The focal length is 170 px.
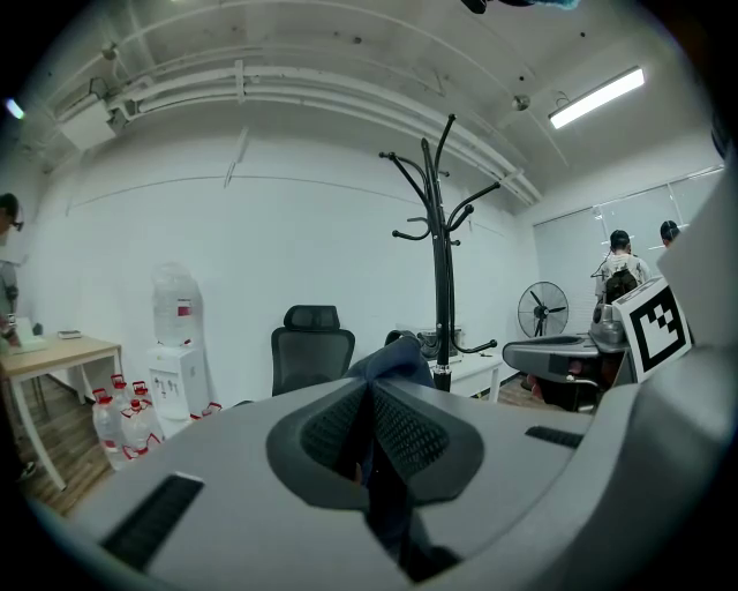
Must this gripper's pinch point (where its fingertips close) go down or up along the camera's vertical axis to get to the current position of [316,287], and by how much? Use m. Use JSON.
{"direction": "up", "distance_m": 0.096}

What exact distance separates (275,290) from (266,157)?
121.3 cm

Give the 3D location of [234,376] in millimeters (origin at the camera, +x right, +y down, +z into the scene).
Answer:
(-993, 616, 1035)

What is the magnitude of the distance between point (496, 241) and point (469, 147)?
1313 millimetres

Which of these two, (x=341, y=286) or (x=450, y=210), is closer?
(x=341, y=286)

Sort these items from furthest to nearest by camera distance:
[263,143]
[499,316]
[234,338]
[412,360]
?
[499,316]
[263,143]
[234,338]
[412,360]

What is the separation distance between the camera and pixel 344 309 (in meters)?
1.348

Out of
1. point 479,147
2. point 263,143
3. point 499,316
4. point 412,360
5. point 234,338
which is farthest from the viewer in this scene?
point 499,316

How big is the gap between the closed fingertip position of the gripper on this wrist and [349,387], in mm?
25

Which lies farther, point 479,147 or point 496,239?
point 496,239

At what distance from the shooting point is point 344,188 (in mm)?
1424

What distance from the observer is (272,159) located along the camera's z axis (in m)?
1.214

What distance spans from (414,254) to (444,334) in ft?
4.174

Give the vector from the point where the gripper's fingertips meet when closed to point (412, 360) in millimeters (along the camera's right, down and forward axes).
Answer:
(24, -4, 12)

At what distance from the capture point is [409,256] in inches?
62.44

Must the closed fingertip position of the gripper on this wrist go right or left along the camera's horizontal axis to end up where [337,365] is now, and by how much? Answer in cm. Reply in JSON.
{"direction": "left", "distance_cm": 20.6}

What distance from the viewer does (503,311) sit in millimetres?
2032

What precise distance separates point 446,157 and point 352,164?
1547 millimetres

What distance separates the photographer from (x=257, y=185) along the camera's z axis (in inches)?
45.78

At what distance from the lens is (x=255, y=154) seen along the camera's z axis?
1157 millimetres

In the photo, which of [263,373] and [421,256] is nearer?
[263,373]

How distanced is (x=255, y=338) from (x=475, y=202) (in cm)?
296.0

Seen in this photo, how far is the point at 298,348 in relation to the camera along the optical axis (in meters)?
1.066

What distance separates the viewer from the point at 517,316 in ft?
7.092

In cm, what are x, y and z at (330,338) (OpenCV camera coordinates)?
(-24.8, 29.0, 108.6)

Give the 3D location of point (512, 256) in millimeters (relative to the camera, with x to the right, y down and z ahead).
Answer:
(2224, -571, 2242)

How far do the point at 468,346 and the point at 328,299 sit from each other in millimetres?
1590
